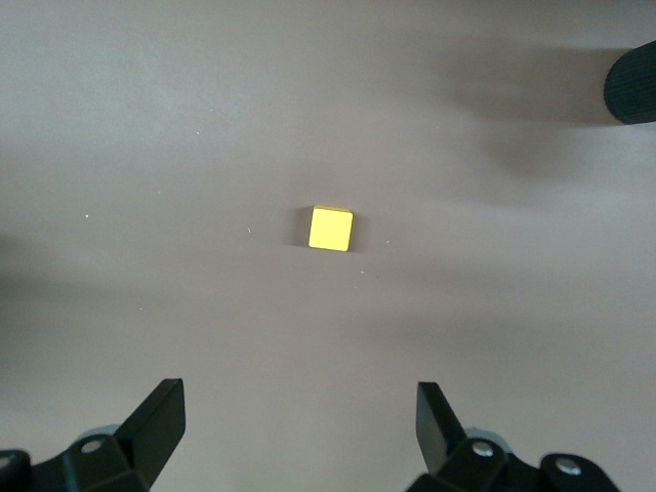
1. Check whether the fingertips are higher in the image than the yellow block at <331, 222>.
no
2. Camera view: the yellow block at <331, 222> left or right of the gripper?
right
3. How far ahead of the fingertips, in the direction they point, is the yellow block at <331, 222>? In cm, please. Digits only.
34.5
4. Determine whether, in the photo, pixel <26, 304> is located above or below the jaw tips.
above
